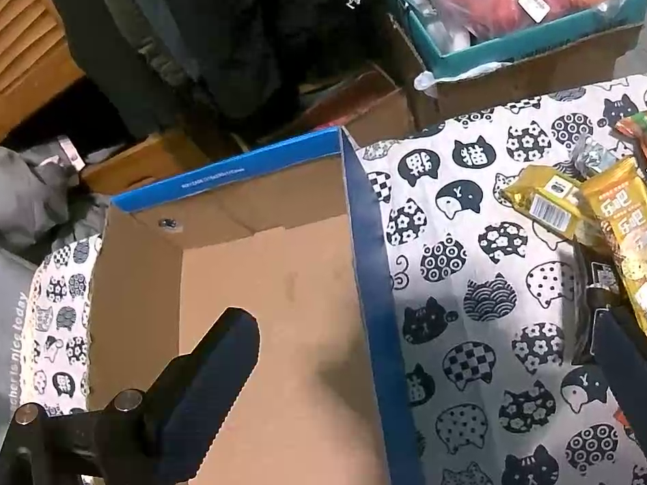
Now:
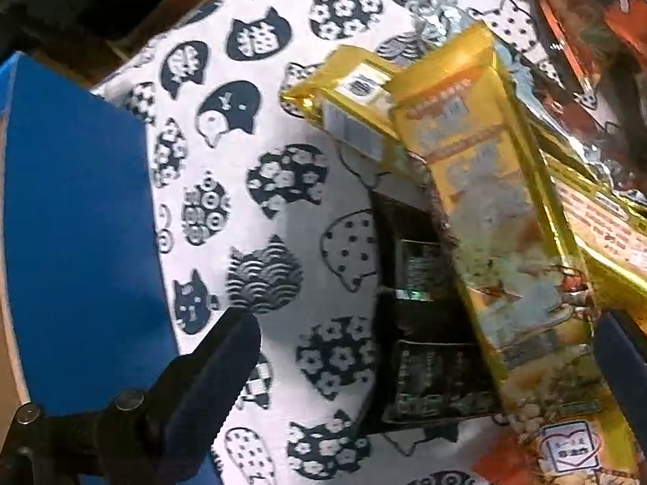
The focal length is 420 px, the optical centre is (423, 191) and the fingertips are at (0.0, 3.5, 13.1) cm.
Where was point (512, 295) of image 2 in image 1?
out of view
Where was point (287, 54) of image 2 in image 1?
[494, 168]
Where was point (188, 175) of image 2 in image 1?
[428, 236]
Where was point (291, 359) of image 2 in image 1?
[509, 348]
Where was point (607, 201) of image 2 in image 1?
out of view
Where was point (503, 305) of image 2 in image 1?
[646, 287]
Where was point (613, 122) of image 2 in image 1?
out of view
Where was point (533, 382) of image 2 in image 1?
out of view
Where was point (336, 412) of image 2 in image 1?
[535, 382]
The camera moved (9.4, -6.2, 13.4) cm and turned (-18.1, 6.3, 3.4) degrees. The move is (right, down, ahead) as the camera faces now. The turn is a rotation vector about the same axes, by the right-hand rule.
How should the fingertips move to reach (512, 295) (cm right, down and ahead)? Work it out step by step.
In image 1: out of view, so can't triangulate
Estimated depth ≈ 12.7 cm
Right of the camera ≈ 2.8 cm
Down from the camera ≈ 3.3 cm
From the fingertips = (right, down, depth) − fingertips = (2.8, 3.3, 12.7) − (0.0, 3.5, 13.1) = (2.8, -0.2, -0.4) cm
Between the fingers? maybe
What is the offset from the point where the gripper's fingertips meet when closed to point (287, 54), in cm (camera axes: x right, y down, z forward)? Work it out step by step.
In image 1: (494, 168)
Lens distortion: too large to triangulate
Estimated depth ≈ 21.4 cm
Right of the camera ≈ -7.5 cm
Down from the camera ≈ -7.5 cm
From the fingertips = (right, down, depth) − fingertips = (-7.5, -7.5, 21.4) − (0.0, 3.5, 13.1) = (-7.5, -11.0, 8.3) cm
Between the fingers? no
